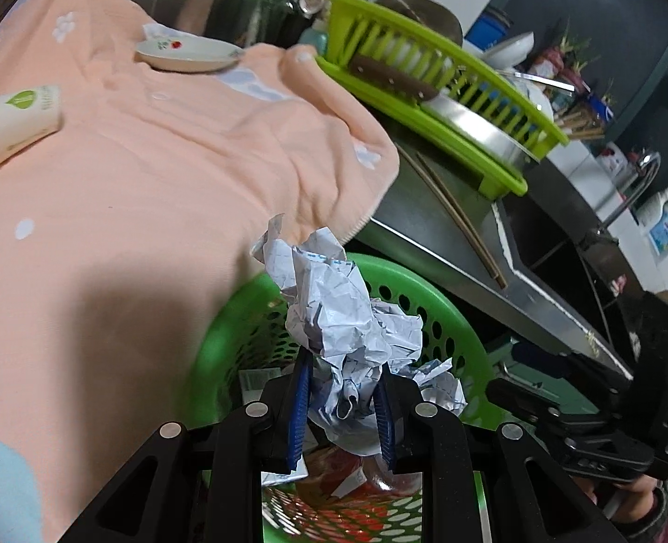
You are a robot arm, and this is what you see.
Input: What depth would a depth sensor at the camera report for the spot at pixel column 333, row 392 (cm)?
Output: 10 centimeters.
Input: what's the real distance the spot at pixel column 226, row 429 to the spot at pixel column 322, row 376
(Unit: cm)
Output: 4 centimeters.
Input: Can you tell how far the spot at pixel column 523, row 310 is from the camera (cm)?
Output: 28 centimeters.
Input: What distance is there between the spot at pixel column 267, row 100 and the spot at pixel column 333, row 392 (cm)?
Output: 35 centimeters.
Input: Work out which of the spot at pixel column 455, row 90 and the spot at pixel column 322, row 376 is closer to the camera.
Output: The spot at pixel column 322, row 376.
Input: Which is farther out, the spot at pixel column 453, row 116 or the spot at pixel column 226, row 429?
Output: The spot at pixel column 453, row 116.
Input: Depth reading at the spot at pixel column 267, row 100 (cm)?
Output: 31 centimeters.
